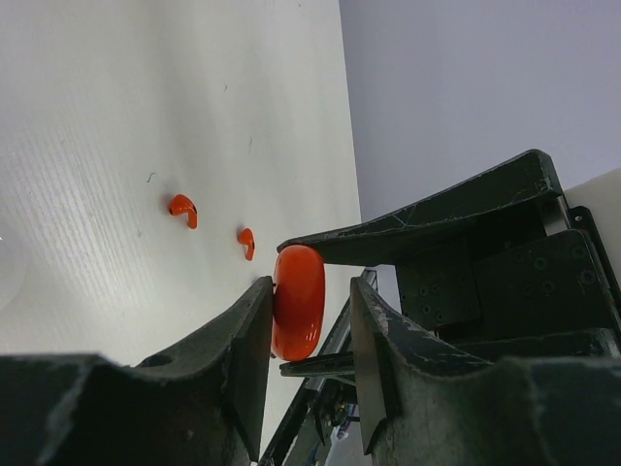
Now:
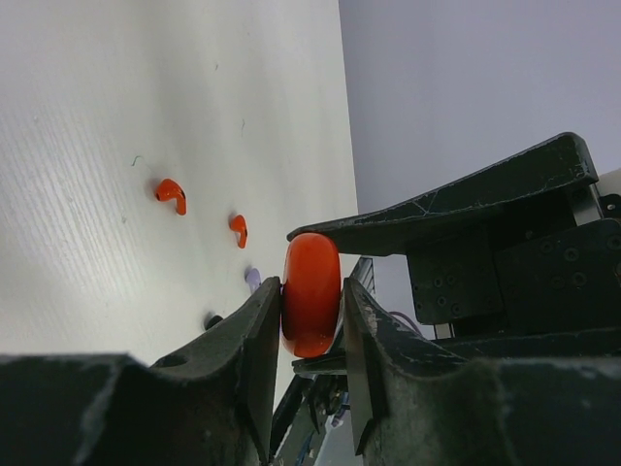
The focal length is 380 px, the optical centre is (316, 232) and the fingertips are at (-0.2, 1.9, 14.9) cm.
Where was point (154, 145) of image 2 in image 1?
[167, 162]
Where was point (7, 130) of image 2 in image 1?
[36, 151]
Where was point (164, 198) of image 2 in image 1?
[177, 213]
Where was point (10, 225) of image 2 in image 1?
[37, 239]
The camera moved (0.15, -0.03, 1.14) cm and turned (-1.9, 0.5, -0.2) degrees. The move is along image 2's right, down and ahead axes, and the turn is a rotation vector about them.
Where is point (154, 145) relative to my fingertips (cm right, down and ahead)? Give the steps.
In image 1: (167, 162)
Lens distortion: small
Without the rotation = (167, 162) rotated by (1.9, -0.5, 0.2) degrees = (162, 148)
Parallax in x = 162 − 154 = 8 px, too small to triangulate
Depth by eye ≈ 25.3 cm
Right of the camera = (x − centre x) × depth / focal length = (154 − 316) × 25.3 / 380 = -10.8 cm
Down from the camera = (y − centre y) × depth / focal length = (145 − 232) × 25.3 / 380 = -5.8 cm
Offset = (right, down, depth) − fingertips = (-10.8, -5.8, 25.3) − (-0.2, 1.9, 14.9) = (-10.6, -7.7, 10.4) cm
Between the fingers? no
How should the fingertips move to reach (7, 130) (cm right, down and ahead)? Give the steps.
In image 1: (36, 151)
Lens distortion: small
Without the rotation = (36, 151) rotated by (1.9, -0.5, 0.2) degrees = (29, 136)
Parallax in x = 29 − 7 = 22 px
Pixels from centre = 29 − 316 = -287 px
Depth = (focal length × move right − pixels from centre × move ahead) / parallax = (380 × 0.15 − (-287) × 1.14) / 22 = (57 − (-327.18)) / 22 = 384.18 / 22 = 17.5 cm
Right of the camera ≈ -14.5 cm
Down from the camera ≈ -4.8 cm
Offset = (right, down, depth) − fingertips = (-14.5, -4.8, 17.5) − (-0.2, 1.9, 14.9) = (-14.3, -6.7, 2.6) cm
Between the fingers? no
